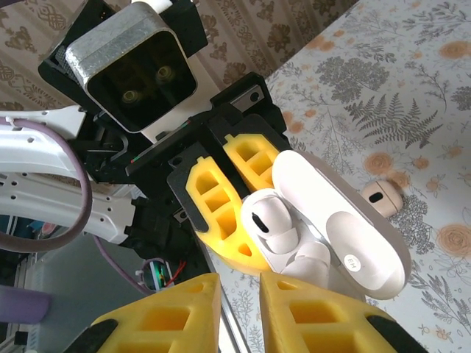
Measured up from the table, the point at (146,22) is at 15 in.
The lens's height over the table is 17 in.
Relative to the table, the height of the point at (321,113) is 0 in.
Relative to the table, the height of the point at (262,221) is 13 in.
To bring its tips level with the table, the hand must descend 13 in.
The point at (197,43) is 14 in above the table.
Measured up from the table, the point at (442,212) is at 0 in.
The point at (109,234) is 7 in above the table.
